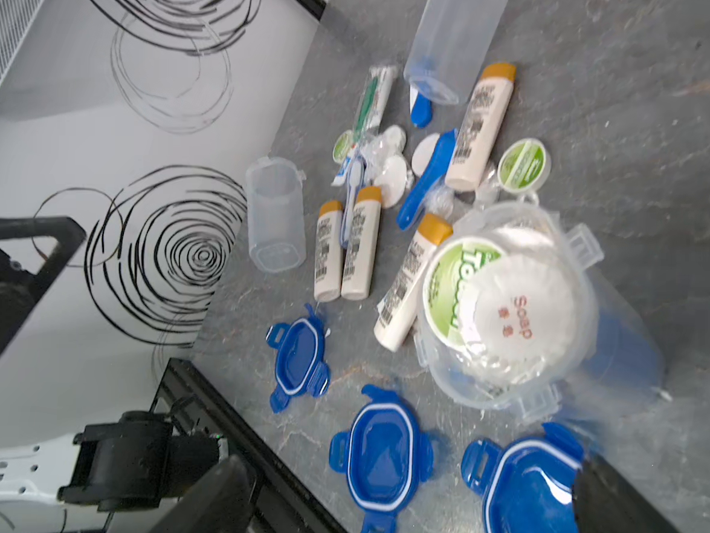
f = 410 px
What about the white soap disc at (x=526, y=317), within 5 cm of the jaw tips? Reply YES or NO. NO
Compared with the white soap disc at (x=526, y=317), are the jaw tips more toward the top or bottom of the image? The jaw tips are closer to the bottom edge than the white soap disc at (x=526, y=317).
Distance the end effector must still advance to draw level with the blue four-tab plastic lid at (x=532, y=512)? Approximately 97 mm.
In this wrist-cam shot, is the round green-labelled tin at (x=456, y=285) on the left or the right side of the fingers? Right, as far as I can tell.
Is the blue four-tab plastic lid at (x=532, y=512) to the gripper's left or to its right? Pretty sure it's right.
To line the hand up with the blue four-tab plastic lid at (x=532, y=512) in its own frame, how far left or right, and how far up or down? Shift 75 mm to the right and 167 mm down.
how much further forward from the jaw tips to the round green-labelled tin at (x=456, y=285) 89 mm in the pointing direction.
